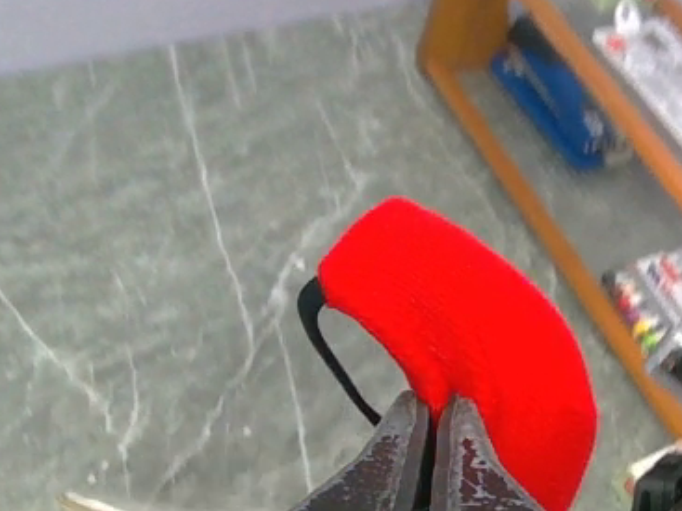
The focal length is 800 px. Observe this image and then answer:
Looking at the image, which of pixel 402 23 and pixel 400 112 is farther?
pixel 402 23

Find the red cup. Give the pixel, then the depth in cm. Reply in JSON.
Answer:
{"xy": [471, 342], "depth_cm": 14.5}

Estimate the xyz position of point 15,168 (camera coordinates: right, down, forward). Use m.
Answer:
(-0.229, -0.061, 0.627)

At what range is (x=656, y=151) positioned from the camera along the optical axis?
516mm

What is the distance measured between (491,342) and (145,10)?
62.8 cm

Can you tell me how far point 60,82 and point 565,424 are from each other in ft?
2.038

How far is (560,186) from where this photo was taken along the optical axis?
0.698 m

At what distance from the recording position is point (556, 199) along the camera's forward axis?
2.254 feet

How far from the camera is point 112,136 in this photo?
662 mm

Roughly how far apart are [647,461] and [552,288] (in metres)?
0.175

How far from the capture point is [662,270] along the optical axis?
2.058 feet

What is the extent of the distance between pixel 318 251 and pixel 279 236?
0.031 m

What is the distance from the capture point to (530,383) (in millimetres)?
147

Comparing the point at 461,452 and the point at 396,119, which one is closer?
the point at 461,452

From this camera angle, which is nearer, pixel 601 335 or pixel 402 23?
pixel 601 335

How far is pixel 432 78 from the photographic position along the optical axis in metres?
0.751

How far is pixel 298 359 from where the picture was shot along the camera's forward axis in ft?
1.837

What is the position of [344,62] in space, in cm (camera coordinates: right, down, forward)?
(0.7, -17.7, 76.7)
